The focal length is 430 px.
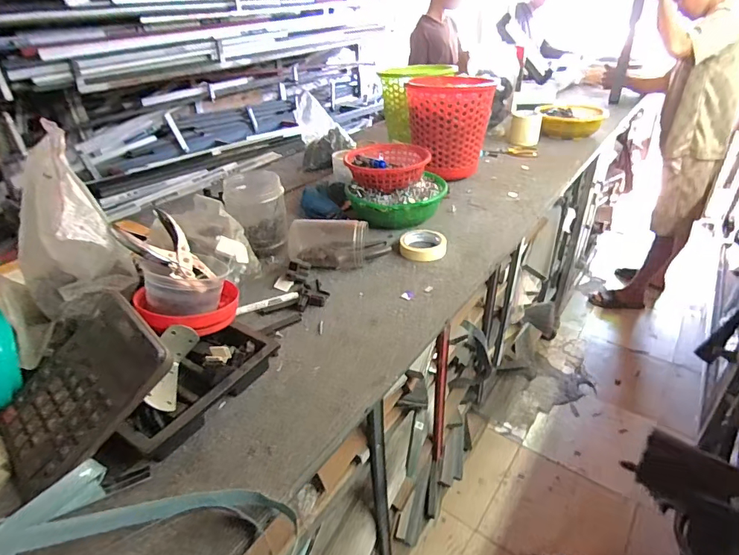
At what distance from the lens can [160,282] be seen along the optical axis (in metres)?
0.626

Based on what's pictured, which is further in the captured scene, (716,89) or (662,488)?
(716,89)

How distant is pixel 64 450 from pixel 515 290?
1163 millimetres

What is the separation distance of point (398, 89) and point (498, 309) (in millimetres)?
772

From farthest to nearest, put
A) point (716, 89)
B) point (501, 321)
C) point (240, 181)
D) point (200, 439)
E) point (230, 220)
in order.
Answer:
point (716, 89), point (501, 321), point (240, 181), point (230, 220), point (200, 439)

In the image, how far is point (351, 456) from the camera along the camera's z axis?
0.749m

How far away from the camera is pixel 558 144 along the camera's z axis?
5.281 ft

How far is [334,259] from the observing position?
0.858 m

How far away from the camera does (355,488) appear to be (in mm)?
945

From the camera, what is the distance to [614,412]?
2007 mm

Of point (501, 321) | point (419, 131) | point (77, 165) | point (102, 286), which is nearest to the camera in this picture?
point (102, 286)

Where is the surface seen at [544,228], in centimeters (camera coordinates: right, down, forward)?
(57.5, -16.0, 142.4)

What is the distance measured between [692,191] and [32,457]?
2.766 metres

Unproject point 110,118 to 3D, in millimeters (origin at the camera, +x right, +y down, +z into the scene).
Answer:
(-1462, -898, 2445)

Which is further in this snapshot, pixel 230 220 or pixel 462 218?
pixel 462 218

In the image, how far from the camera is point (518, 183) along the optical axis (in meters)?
1.261

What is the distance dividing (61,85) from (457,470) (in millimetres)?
2422

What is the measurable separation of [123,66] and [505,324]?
2.160 m

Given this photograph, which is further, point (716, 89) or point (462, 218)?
point (716, 89)

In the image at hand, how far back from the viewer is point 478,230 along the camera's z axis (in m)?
1.001

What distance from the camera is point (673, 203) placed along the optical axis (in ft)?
7.575

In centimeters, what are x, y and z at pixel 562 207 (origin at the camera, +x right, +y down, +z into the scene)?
(71.1, -25.6, 159.3)

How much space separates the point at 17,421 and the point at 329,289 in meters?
0.487
